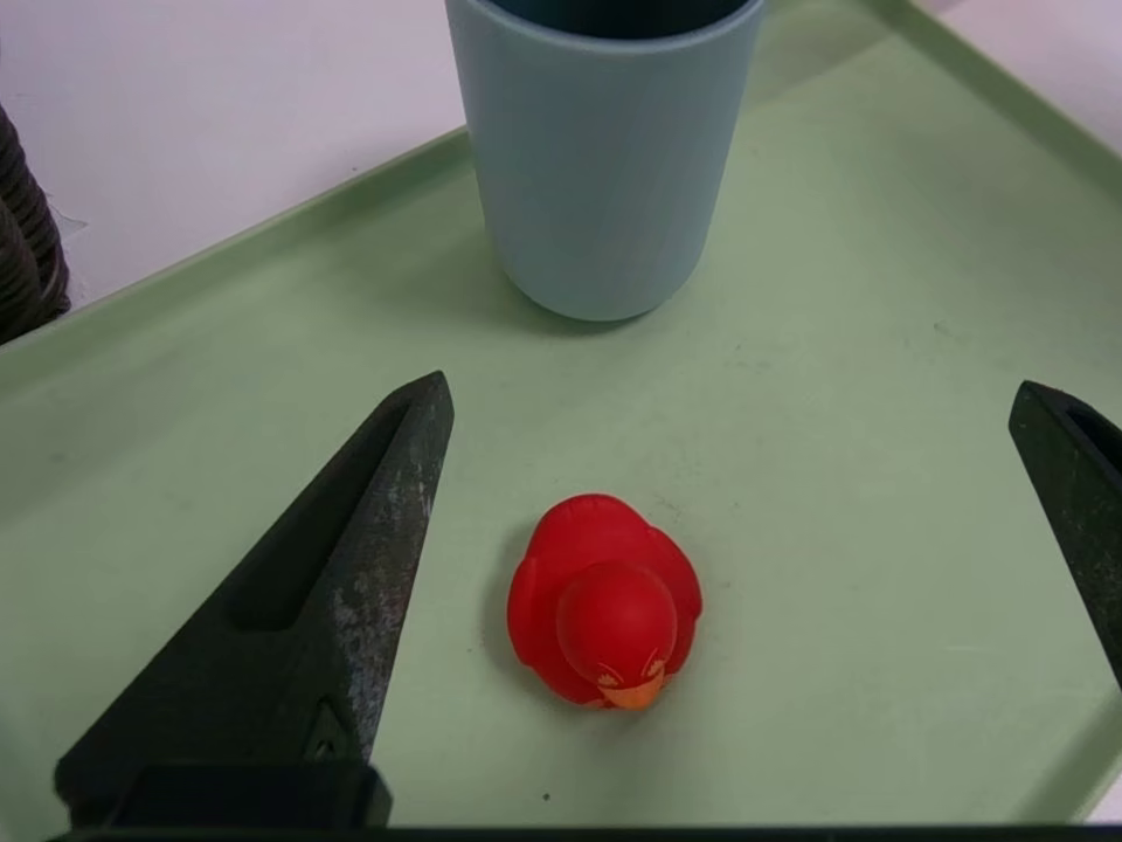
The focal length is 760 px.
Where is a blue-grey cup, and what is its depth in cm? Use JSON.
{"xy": [602, 80], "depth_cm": 14.7}
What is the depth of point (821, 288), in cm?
25.5
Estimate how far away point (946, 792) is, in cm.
18.5
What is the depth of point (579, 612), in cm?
15.8
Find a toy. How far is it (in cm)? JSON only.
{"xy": [607, 598], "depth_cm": 15.8}
